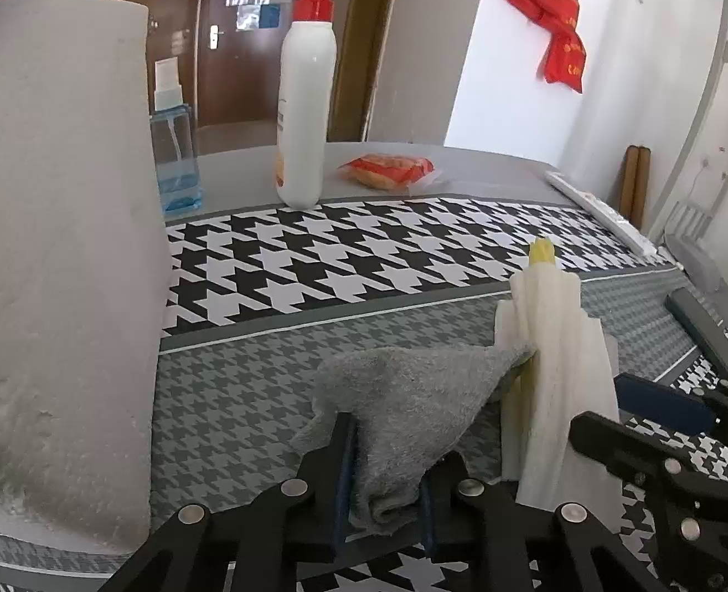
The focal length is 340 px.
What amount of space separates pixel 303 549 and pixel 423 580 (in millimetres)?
62

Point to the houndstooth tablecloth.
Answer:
(323, 265)

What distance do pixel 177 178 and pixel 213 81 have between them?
3.511 metres

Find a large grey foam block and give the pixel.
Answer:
(41, 259)

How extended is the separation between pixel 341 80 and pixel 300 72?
254.3cm

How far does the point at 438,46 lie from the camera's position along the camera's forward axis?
1.125 meters

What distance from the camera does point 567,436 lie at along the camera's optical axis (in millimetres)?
110

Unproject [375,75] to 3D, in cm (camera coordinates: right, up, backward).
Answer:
(4.7, 131.5, -171.4)

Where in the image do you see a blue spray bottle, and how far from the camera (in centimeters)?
(176,159), 22.2 centimeters

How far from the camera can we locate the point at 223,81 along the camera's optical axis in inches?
107.70

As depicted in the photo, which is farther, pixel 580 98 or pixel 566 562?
pixel 580 98

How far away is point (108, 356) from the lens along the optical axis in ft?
0.292

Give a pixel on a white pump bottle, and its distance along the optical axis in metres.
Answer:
(304, 98), 0.203 metres

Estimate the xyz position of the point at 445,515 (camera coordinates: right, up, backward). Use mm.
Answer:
(19, -51, -66)

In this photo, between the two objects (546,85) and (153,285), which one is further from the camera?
(546,85)

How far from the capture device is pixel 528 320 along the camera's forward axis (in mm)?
145

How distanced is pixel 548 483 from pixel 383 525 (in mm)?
66

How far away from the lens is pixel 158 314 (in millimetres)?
152

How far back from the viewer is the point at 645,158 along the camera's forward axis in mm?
1507

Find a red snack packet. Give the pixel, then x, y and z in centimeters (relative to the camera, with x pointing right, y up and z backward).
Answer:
(387,171), at (2.0, 11.2, -29.1)

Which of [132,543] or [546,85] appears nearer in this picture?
[132,543]

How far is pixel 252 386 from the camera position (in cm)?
14.2

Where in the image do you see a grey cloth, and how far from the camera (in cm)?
(412,403), 9.2 cm
